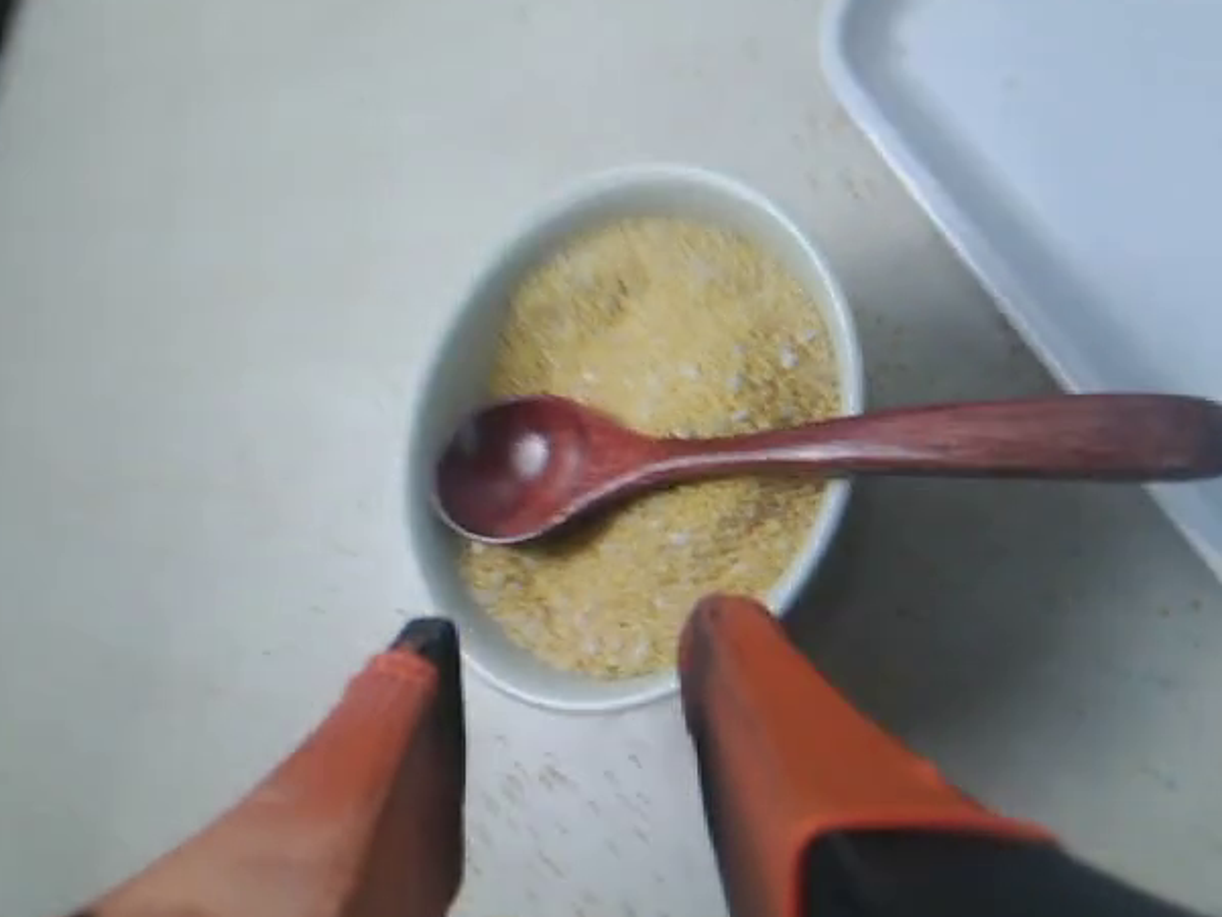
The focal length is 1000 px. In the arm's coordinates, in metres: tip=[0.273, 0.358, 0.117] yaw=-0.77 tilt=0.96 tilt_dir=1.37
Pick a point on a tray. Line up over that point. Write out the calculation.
Tray: pixel (1044, 104)
Going straight down, the gripper lands at: (935, 770)
Error right in the image ~ 0.050 m
Error up in the image ~ 0.150 m
Image right, in the arm's axes = (cos(yaw), sin(yaw)) = (cos(-0.77), sin(-0.77)) = (0.718, -0.696)
Image up, in the arm's axes = (-sin(yaw), cos(yaw)) = (0.696, 0.718)
Move = error right * image right + error up * image up = 0.050 * (0.718, -0.696) + 0.150 * (0.696, 0.718) = (0.140, 0.073) m
Target = tip + move = (0.273, 0.358) + (0.140, 0.073) = (0.413, 0.431) m
Length of the move = sqrt(0.140**2 + 0.073**2) = 0.158 m
Lined up before the move (within 0.02 m)? 0.158 >= 0.02, so no
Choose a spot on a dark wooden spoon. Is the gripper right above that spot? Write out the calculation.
Dark wooden spoon: pixel (537, 460)
Going straight down, the gripper lands at: (935, 770)
Error right in the image ~ -0.072 m
Error up in the image ~ 0.071 m
Image right, in the arm's axes = (cos(yaw), sin(yaw)) = (cos(-0.77), sin(-0.77)) = (0.718, -0.696)
Image up, in the arm's axes = (-sin(yaw), cos(yaw)) = (0.696, 0.718)
Move = error right * image right + error up * image up = -0.072 * (0.718, -0.696) + 0.071 * (0.696, 0.718) = (-0.002, 0.101) m
Target = tip + move = (0.273, 0.358) + (-0.002, 0.101) = (0.271, 0.459) m
Length of the move = sqrt((-0.002)**2 + 0.101**2) = 0.101 m
Lined up (within 0.02 m)? 0.101 >= 0.02, so no
